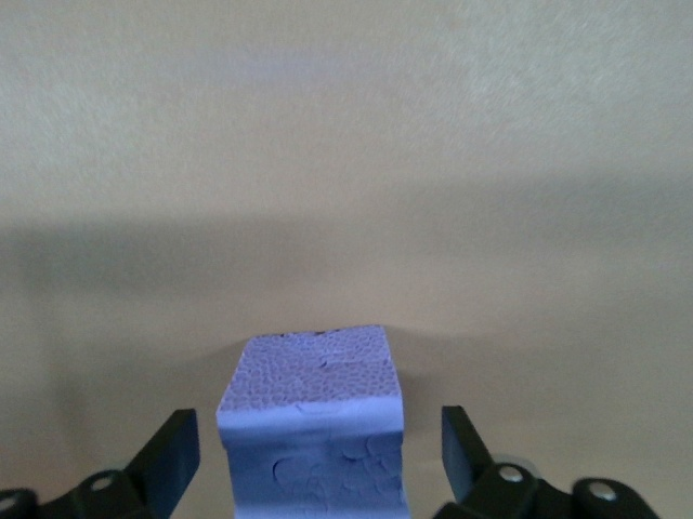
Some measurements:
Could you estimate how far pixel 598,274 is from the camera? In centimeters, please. I'd estimate 17.9 cm.
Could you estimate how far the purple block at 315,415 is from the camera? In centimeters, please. I'd estimate 12.4 cm.
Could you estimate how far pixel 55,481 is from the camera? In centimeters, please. I'd estimate 19.6 cm.
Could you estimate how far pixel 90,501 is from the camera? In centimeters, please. I'd estimate 9.6 cm.
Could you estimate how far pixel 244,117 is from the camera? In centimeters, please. I'd estimate 16.0 cm.
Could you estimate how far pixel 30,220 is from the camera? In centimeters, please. I'd estimate 16.6 cm.
